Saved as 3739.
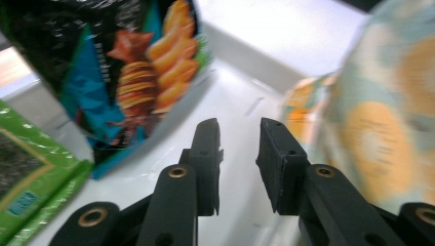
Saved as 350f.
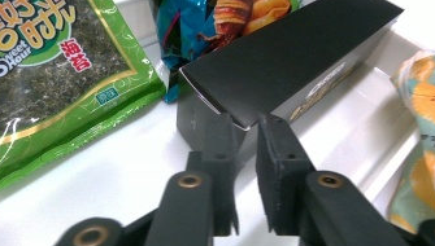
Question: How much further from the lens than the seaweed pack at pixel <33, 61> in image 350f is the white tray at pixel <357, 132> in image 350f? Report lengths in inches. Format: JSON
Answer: {"result_in": 2.2}

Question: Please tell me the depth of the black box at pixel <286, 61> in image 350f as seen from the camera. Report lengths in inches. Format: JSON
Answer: {"result_in": 6.3}

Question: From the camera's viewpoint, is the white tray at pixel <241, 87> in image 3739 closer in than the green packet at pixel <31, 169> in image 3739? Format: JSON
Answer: {"result": false}

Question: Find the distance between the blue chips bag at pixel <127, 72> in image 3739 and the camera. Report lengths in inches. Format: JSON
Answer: {"result_in": 5.3}

